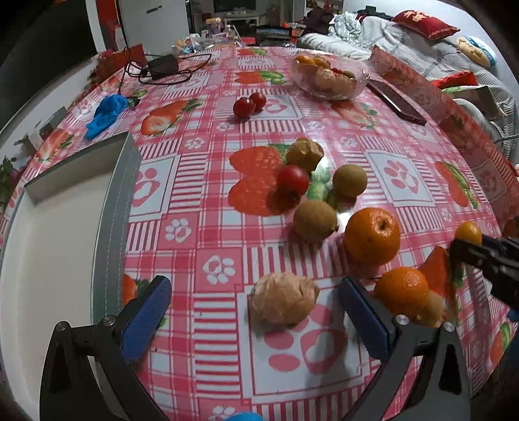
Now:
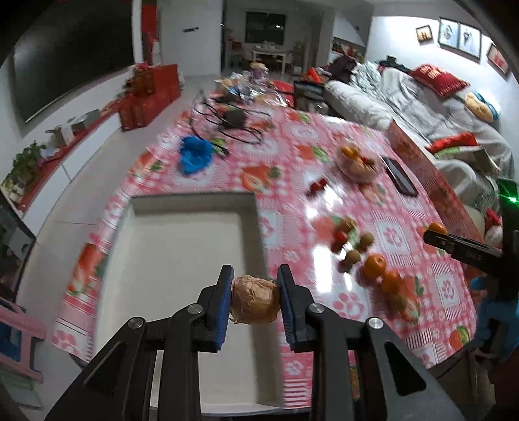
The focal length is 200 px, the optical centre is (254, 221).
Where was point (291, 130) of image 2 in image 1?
[237, 63]
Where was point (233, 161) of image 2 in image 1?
[144, 107]
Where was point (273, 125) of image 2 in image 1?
[214, 62]
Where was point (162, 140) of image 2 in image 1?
[79, 112]
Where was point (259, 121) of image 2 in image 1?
[198, 63]
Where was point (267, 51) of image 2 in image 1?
[238, 17]
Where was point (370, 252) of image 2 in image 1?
[362, 205]
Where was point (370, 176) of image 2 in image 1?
[347, 90]
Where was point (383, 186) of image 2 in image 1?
[372, 106]
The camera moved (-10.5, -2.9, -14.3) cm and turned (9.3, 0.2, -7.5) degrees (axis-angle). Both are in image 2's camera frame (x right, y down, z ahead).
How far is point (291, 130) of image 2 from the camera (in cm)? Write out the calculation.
Match in image 1: (237, 63)
Lens distortion: too large to triangulate
Depth ~ 52.7 cm
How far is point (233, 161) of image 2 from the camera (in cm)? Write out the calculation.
Match in image 1: (144, 107)
Lens distortion: too large to triangulate
Depth ~ 40.6 cm
